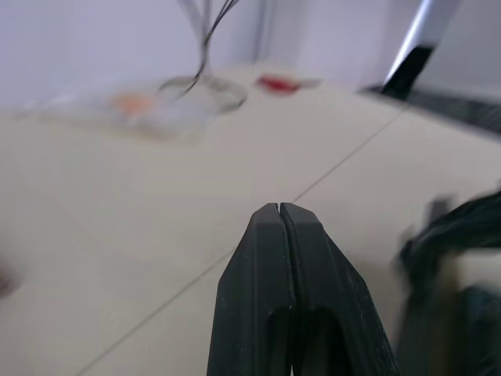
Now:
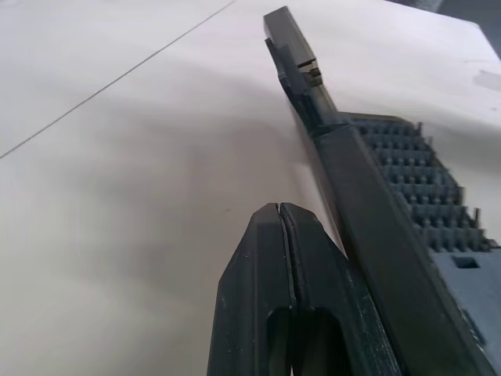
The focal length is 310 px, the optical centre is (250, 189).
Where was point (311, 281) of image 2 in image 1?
on the gripper
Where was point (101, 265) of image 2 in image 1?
out of view
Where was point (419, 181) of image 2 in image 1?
out of view
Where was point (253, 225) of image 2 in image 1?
on the gripper
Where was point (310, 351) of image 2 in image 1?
on the gripper
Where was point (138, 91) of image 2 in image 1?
hidden
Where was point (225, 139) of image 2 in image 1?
hidden
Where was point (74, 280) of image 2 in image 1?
out of view
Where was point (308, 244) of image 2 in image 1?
on the gripper
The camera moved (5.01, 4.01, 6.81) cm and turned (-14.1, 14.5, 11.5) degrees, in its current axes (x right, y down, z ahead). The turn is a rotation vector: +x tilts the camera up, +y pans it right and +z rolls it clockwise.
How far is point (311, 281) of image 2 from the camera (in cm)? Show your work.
Same point in image 1: it moves with the camera, so can't triangulate
Depth by eye ≈ 6.1 cm
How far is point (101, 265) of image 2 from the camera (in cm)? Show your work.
Same point in image 1: out of view, so can't triangulate
Depth by eye ≈ 13.2 cm
